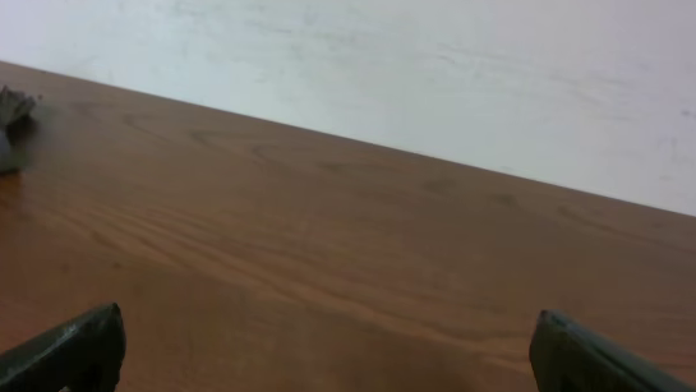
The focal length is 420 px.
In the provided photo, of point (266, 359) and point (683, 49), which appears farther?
point (683, 49)

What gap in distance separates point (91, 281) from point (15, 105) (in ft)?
1.19

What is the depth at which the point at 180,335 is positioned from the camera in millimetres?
288

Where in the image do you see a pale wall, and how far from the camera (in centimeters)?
[436, 50], 54.7 centimeters

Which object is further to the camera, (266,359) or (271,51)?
(271,51)

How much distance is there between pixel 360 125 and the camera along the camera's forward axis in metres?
0.62

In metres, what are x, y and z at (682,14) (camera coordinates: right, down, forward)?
(0.374, -0.203, 0.475)

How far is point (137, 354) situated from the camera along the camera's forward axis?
0.884 feet

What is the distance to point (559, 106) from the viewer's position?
546 millimetres

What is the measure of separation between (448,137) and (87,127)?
0.50m

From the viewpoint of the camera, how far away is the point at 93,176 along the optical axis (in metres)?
0.44

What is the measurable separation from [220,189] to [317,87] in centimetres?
23.3

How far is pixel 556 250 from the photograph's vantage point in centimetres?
45.3

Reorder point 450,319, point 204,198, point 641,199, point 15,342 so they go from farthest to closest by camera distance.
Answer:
1. point 641,199
2. point 204,198
3. point 450,319
4. point 15,342

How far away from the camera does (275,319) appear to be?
0.31 m

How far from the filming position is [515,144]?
22.89 inches

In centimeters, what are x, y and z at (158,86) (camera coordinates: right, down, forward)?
(-31.1, -18.1, 66.3)

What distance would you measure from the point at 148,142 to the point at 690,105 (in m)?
0.68
